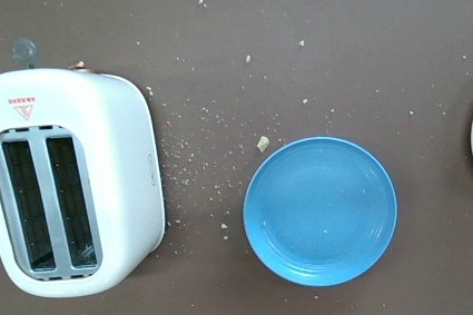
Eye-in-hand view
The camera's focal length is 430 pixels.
The blue plate at x=319, y=210 is approximately 0.198 m in width.
The 3D distance between the blue plate at x=319, y=210 and the toaster at x=62, y=141 comes to 0.314 m.
From the camera's viewpoint, the farther of the blue plate at x=319, y=210 and the toaster at x=62, y=141 is the blue plate.
